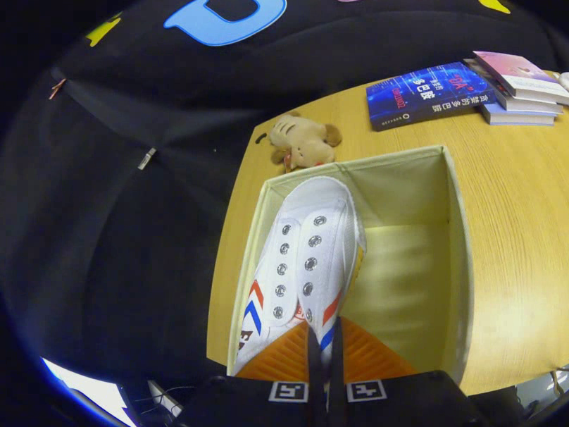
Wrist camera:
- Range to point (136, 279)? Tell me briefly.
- The distance from the camera to point (136, 279) is 68.0 centimetres.
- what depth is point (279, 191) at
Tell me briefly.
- Point (279, 191) has a depth from the camera of 26.7 centimetres.
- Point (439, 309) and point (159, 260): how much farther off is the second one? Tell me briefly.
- The range offset of point (159, 260) beyond point (439, 309) is 54.6 centimetres.
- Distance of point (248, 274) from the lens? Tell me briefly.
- Point (248, 274) has a depth from the camera of 21.6 centimetres.
